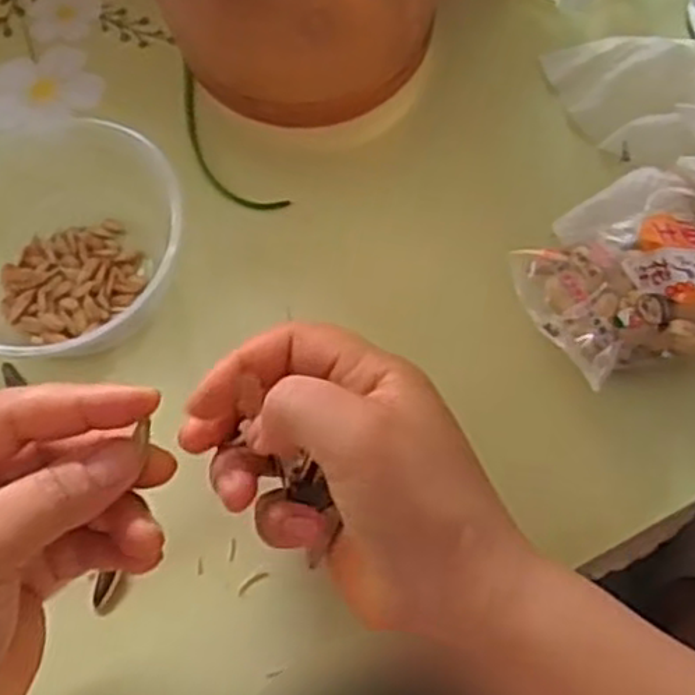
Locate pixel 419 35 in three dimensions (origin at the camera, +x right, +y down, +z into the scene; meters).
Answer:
(0.035, -0.153, 0.430)

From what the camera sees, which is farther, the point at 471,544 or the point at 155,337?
the point at 155,337

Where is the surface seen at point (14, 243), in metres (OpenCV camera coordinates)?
(-0.150, -0.047, 0.413)

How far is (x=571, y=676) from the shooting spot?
10.03 inches

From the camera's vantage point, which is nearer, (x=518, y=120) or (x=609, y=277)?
(x=609, y=277)

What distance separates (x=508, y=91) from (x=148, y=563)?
27.3cm

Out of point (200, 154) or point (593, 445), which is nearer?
point (593, 445)

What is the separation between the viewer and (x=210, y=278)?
0.404 metres

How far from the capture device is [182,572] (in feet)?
1.168

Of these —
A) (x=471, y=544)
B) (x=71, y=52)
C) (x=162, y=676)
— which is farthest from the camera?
(x=71, y=52)

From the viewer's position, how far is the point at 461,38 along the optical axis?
0.441m

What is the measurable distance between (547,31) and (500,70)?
35mm

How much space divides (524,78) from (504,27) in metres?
0.035

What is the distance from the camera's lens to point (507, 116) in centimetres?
42.0

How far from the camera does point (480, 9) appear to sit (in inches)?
17.60

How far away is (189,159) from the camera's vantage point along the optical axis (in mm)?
423

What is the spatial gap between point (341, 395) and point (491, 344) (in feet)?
0.400

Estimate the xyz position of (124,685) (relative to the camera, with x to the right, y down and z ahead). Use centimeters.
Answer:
(-8.2, 12.6, 34.1)

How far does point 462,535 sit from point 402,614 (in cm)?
3.2

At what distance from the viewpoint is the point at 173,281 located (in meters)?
0.404

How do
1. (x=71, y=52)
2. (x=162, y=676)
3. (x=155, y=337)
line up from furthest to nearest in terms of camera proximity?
(x=71, y=52) → (x=155, y=337) → (x=162, y=676)

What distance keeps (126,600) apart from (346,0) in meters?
0.292

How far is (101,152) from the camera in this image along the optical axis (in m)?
0.423
